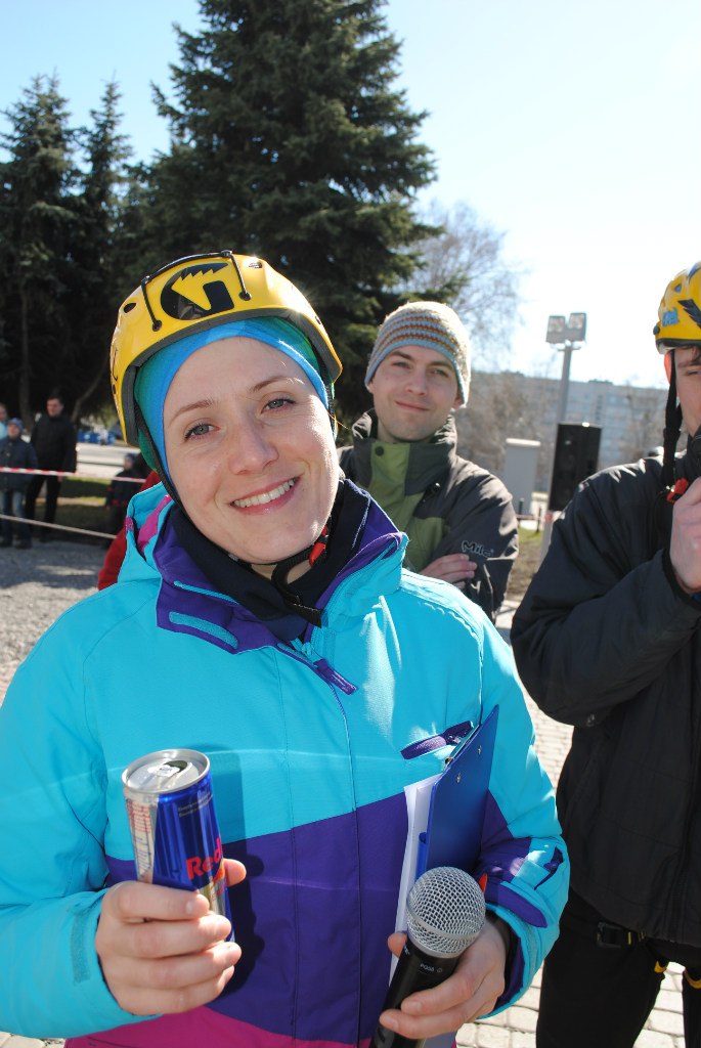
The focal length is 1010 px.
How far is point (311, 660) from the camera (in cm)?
88.9
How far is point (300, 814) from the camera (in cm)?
85.2
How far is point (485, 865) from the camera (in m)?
0.901
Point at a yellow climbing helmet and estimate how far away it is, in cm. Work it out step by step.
Location: (199, 311)
Endpoints: (113, 343), (295, 289)
Size in pixels = sqrt((295 - 113)**2 + (343 - 289)**2) = 190 px
Real size ~ 17.4 cm
Distance = focal length * real size / size in pixels = 1010 * 17.4 / 190 = 92.5 cm
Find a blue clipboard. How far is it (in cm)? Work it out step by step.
Location: (461, 802)
Endpoints: (419, 876), (495, 706)
Size in pixels = sqrt((495 - 419)**2 + (876 - 706)**2) = 186 px
Real size ~ 15.7 cm
Distance = focal length * real size / size in pixels = 1010 * 15.7 / 186 = 85.3 cm
